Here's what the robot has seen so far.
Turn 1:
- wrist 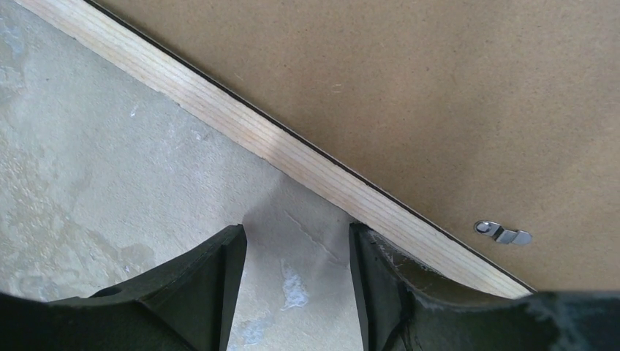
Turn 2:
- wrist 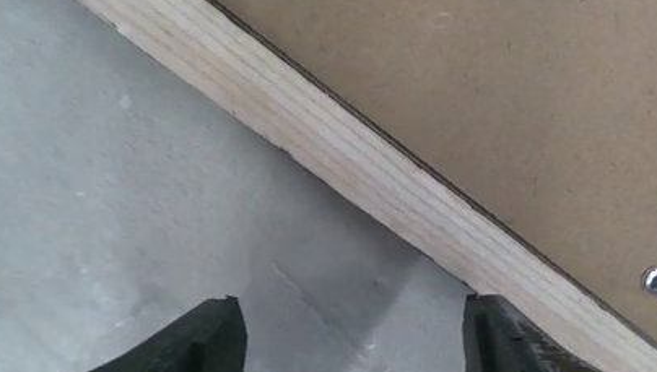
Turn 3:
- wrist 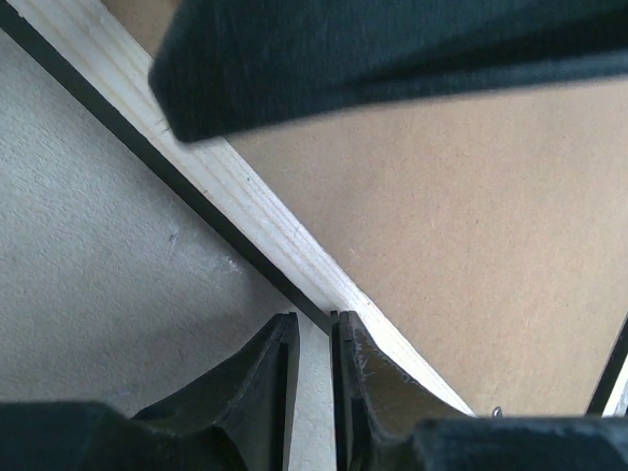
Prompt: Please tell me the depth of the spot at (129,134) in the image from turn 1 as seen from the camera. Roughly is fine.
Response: 14 cm.

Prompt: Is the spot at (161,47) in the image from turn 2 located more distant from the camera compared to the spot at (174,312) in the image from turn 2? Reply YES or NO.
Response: NO.

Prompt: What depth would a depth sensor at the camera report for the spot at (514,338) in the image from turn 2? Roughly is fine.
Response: 11 cm.

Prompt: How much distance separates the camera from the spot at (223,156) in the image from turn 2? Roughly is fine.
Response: 16 cm.

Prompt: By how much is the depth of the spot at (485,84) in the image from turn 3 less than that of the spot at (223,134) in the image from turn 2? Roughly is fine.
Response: 10 cm.

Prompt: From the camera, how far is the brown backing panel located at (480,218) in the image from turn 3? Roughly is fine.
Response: 20 cm.

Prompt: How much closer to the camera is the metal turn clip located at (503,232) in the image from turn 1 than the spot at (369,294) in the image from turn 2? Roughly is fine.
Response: 3 cm.

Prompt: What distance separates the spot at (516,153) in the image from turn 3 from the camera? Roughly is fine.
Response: 22 cm.

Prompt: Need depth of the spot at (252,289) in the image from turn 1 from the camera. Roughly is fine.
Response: 16 cm.

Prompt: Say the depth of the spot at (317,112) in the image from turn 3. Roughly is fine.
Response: 7 cm.

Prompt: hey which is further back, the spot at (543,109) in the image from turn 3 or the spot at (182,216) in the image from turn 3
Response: The spot at (543,109) in the image from turn 3.

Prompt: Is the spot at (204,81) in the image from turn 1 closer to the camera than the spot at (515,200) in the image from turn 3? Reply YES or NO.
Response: YES.

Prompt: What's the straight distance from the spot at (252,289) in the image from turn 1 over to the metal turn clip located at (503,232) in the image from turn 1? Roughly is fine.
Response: 12 cm.

